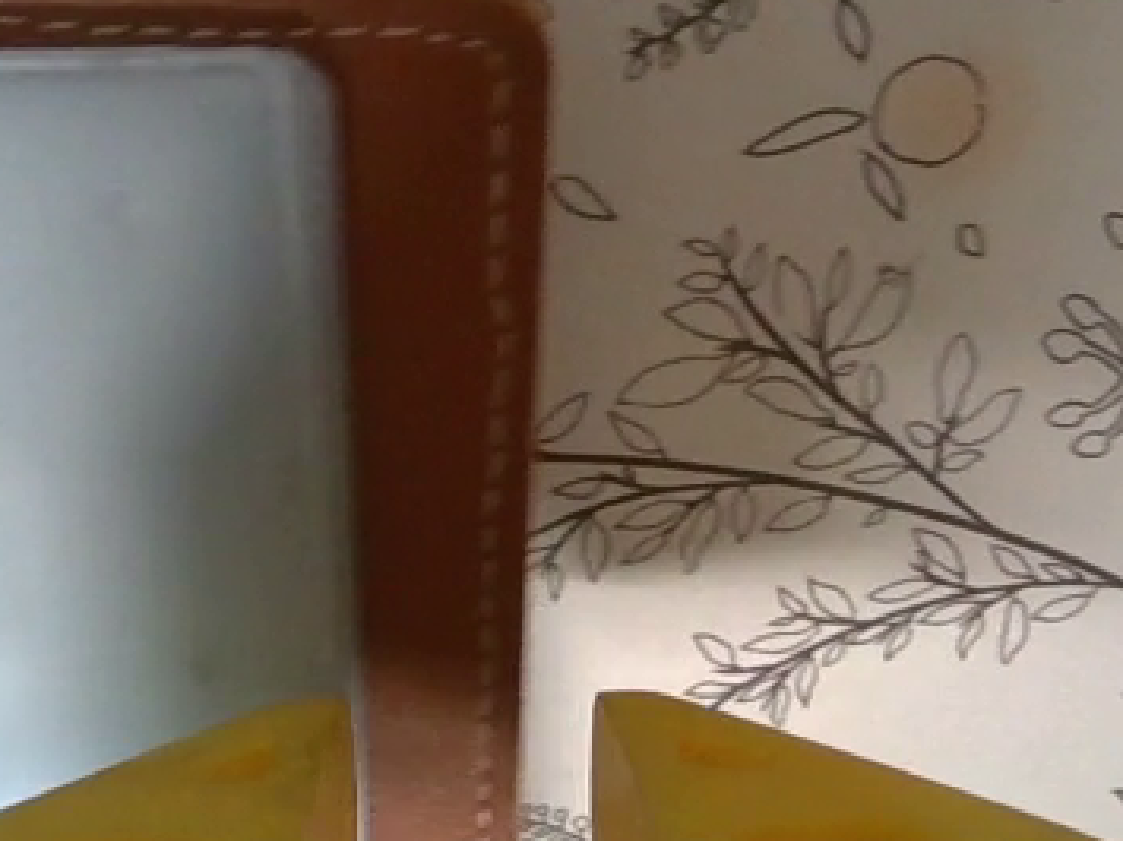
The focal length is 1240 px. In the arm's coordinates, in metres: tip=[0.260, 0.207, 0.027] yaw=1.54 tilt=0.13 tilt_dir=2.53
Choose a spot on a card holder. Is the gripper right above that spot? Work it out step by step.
Card holder: at (365, 105)
Spot straight below the gripper: (467, 675)
Offset right in the image ≈ -0.007 m
Offset up in the image ≈ 0.049 m
Image right, in the arm's axes = (cos(yaw), sin(yaw)) = (cos(1.54), sin(1.54)) = (0.031, 1.000)
Image up, in the arm's axes = (-sin(yaw), cos(yaw)) = (-1.000, 0.031)
Move = offset right * image right + offset up * image up = -0.007 * (0.031, 1.000) + 0.049 * (-1.000, 0.031) = (-0.049, -0.005) m
New position = tip + move = (0.260, 0.207) + (-0.049, -0.005) = (0.211, 0.202) m
Distance to move = sqrt((-0.049)^2 + (-0.005)^2) = 0.049 m
Lined up (within 0.02 m)? 0.049 >= 0.02, so no
